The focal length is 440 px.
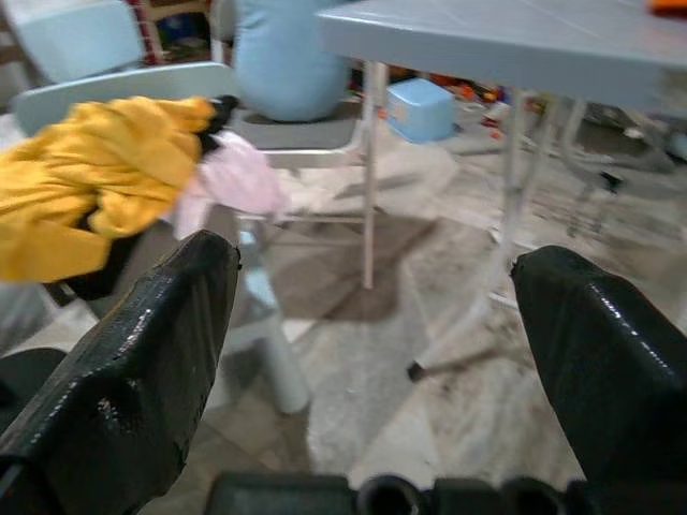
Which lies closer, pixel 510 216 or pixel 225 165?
pixel 225 165

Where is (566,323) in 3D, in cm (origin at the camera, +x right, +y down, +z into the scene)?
(4.1, 1.3, 8.1)

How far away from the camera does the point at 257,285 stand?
0.83 m

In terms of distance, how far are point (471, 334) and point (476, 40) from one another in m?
0.77

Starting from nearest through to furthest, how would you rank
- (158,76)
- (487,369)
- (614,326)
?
1. (614,326)
2. (158,76)
3. (487,369)

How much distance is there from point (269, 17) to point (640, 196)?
90.9 centimetres

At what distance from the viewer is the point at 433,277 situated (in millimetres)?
1234

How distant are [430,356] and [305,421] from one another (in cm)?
30.8

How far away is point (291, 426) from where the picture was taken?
36.16 inches

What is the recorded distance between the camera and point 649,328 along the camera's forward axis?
66 millimetres

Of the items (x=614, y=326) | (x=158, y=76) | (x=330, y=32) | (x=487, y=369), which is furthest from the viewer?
(x=487, y=369)

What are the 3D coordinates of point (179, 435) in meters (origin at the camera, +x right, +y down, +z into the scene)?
(-0.027, 0.030, 0.072)

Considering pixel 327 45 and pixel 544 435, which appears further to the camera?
pixel 544 435

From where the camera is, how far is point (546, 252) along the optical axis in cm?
9.6

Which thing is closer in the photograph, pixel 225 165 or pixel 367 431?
pixel 225 165

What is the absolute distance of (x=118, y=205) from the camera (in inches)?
19.28

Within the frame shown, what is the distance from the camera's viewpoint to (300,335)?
110.6cm

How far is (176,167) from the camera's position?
507 millimetres

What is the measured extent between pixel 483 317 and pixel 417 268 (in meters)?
0.24

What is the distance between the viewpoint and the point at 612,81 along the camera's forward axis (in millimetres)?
392

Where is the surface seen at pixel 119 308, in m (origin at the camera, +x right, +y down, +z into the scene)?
(-0.035, 0.008, 0.067)

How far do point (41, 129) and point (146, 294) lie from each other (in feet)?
2.86

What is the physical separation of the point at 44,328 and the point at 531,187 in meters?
1.26
